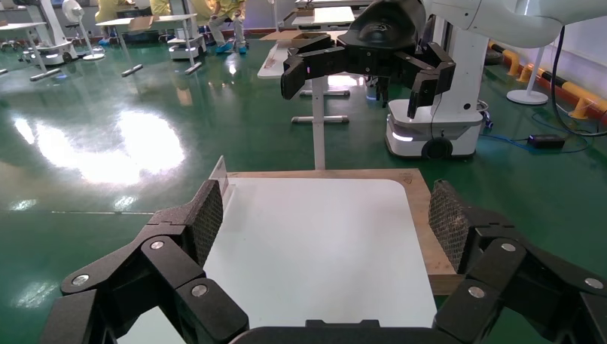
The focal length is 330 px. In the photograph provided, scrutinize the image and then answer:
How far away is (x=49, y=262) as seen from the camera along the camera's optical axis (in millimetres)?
1865

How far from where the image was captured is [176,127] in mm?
3288

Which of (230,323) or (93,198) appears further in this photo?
(93,198)

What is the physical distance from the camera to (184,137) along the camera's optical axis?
10.249ft

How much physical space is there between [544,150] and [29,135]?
4668 mm

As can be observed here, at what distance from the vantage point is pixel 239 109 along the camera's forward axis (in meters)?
3.671

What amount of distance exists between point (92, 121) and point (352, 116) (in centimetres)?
272.4

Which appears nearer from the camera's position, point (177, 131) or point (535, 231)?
point (535, 231)

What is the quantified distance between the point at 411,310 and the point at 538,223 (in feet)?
5.623

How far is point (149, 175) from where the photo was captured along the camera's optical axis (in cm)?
259.3

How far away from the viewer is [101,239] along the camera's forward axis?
2009 millimetres

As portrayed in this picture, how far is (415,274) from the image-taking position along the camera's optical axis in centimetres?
69.8

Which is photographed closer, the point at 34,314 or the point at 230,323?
the point at 230,323

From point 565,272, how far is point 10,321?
7.195 ft

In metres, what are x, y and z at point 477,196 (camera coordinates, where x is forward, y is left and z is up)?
(2.083, -1.113, -0.158)

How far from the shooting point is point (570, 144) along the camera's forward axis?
2.738 m

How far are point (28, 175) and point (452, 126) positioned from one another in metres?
3.267

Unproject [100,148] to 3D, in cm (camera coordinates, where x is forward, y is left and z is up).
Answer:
(295.1, 183.1, 21.3)

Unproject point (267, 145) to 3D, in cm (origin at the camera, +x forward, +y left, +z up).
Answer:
(300.0, 32.7, 24.3)

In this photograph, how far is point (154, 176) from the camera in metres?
2.579

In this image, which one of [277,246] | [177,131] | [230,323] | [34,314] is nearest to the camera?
[230,323]

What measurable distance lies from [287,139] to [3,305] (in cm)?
221.3

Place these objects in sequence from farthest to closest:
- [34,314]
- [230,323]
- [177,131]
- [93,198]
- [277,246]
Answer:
[177,131], [93,198], [34,314], [277,246], [230,323]
